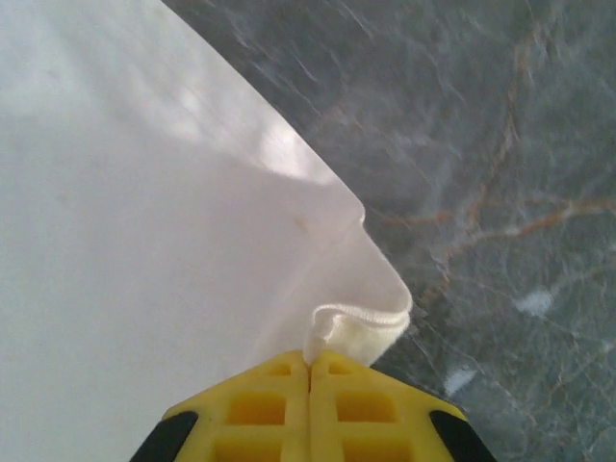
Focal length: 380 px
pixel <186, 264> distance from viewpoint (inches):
5.4
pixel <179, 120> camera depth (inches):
5.3
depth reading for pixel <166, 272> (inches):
5.4
